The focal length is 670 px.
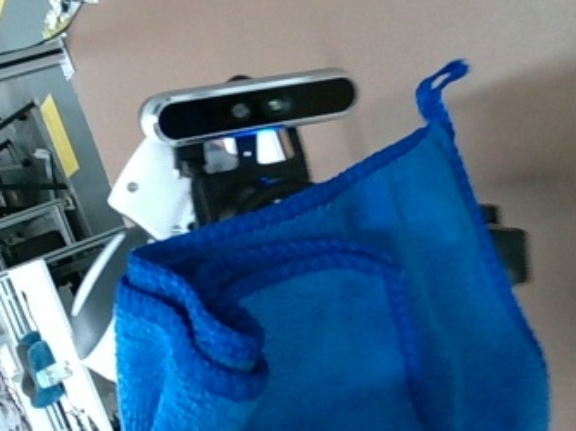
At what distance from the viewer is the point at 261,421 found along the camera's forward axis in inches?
6.54

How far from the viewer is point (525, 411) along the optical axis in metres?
0.224

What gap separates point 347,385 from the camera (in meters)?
0.180

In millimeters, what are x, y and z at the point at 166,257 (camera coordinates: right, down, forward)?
(-29, 10, 159)

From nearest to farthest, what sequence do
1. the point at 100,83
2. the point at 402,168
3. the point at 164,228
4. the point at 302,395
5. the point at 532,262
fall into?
1. the point at 302,395
2. the point at 402,168
3. the point at 164,228
4. the point at 532,262
5. the point at 100,83

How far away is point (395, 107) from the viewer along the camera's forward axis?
63.1 cm

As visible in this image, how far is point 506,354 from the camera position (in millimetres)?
226

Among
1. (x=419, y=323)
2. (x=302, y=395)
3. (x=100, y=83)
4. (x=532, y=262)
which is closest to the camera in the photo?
(x=302, y=395)

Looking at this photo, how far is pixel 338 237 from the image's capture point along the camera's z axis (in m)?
0.188

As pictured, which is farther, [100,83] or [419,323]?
[100,83]

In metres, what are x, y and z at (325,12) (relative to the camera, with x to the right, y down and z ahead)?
(0.033, -0.193, 0.667)

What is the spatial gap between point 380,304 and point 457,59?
1.369ft

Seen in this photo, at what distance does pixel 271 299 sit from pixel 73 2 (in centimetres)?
112.3

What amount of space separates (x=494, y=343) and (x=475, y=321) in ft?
0.033

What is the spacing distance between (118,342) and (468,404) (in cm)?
11.9

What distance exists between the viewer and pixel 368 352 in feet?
0.603

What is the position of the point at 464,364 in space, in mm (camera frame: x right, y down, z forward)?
(56, 48, 218)

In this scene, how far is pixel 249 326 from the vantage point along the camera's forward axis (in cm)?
14.2

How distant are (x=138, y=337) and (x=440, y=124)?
14.4 cm

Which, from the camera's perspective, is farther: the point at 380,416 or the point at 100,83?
the point at 100,83

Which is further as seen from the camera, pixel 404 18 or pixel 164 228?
pixel 404 18

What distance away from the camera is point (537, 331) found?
579mm
